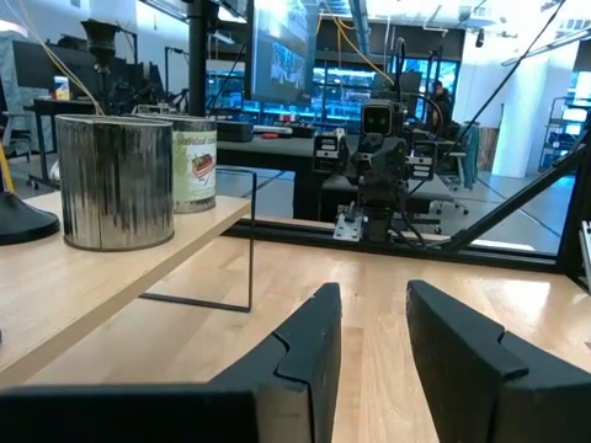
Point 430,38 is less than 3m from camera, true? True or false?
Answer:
False
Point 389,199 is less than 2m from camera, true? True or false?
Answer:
True
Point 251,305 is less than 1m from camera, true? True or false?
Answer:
True
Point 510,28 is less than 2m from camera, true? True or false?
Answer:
False
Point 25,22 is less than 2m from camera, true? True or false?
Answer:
False
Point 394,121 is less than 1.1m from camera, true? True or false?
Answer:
True
